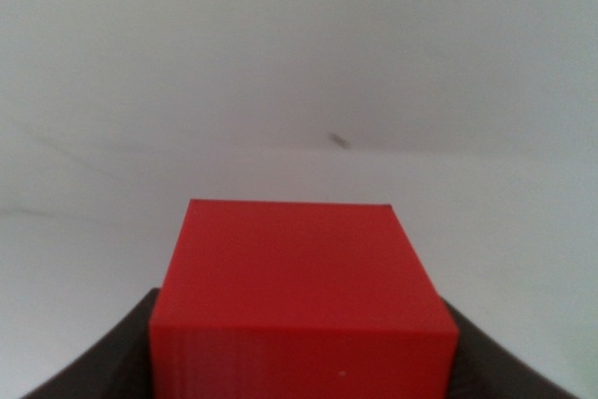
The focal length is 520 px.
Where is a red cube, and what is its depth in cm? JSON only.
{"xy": [299, 300], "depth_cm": 10.1}
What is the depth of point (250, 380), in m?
0.095
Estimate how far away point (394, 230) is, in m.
0.137
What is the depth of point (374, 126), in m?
0.185
